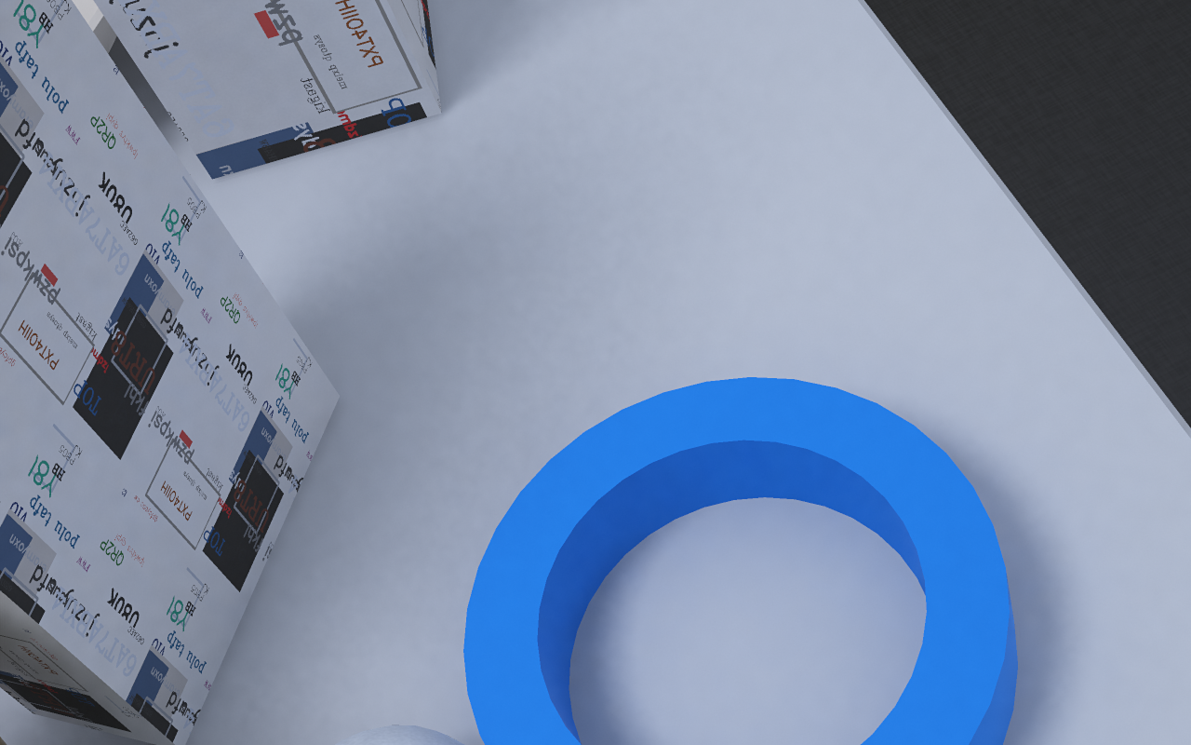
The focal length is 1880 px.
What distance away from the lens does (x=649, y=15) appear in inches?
19.18

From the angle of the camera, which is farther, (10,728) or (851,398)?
(10,728)

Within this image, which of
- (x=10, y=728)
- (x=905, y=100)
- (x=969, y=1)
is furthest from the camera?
(x=969, y=1)

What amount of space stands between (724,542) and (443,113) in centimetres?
15.2

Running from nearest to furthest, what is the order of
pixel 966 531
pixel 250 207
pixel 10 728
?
pixel 966 531, pixel 10 728, pixel 250 207

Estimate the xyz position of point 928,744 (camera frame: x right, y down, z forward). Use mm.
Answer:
(60, 67, 337)

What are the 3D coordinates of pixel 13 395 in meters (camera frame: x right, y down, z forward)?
(-0.104, 0.004, 0.335)

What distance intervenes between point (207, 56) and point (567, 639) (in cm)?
17.4

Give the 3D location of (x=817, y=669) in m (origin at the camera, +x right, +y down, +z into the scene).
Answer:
(0.044, 0.059, 0.376)

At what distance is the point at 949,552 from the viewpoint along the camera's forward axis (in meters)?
0.36

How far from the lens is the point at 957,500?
0.36 meters

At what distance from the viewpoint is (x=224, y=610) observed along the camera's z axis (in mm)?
410

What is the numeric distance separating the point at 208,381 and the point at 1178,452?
0.656 ft

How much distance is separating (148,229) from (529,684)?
4.54 inches

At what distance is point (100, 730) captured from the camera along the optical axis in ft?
1.34

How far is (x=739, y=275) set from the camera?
1.425 ft

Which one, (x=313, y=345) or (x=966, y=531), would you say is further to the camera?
(x=313, y=345)

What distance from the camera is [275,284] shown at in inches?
18.46

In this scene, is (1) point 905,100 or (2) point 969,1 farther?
(2) point 969,1

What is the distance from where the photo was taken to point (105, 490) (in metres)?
0.36

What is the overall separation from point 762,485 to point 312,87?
6.36 inches

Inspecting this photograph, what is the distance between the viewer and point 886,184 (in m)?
0.44

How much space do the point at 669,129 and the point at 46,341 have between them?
7.02 inches
